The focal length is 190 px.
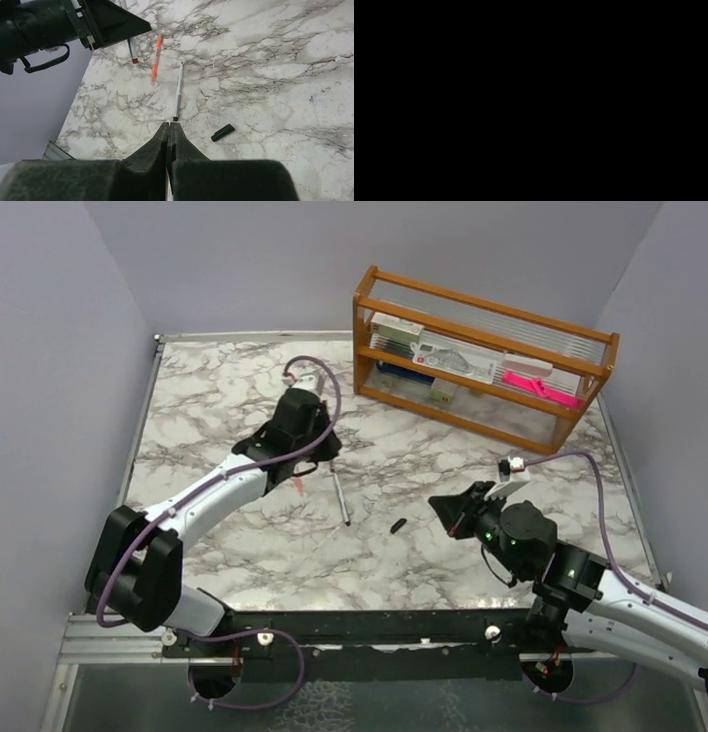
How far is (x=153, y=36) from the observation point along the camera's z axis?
53.2 cm

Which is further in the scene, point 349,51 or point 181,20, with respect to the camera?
point 181,20

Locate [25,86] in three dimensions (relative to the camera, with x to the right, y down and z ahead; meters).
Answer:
(-0.485, -0.044, 0.619)

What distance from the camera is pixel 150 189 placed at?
0.05m

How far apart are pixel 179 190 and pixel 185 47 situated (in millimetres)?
436

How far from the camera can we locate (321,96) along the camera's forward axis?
0.26m

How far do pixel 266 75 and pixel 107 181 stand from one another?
32.4cm

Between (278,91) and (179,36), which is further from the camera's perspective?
(179,36)

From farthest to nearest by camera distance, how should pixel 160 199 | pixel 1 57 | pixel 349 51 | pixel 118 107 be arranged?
pixel 118 107, pixel 349 51, pixel 1 57, pixel 160 199

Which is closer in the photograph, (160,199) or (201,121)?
(160,199)

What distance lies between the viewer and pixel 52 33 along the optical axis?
24.0 cm

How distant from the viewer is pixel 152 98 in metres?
0.45

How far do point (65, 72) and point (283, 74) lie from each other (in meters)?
0.70

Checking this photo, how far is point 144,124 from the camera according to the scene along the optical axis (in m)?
0.44

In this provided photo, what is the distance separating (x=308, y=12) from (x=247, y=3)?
118mm

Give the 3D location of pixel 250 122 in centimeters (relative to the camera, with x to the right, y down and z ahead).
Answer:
(11.5, 3.5, 30.0)

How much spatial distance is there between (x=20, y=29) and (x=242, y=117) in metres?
0.32

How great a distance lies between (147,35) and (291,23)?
368mm

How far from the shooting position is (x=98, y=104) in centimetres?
58.6

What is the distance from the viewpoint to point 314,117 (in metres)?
0.25

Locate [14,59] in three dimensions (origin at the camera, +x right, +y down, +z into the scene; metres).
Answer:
(-0.206, -0.051, 0.244)

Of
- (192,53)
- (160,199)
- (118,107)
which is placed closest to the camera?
(160,199)

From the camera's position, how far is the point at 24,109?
62.3cm
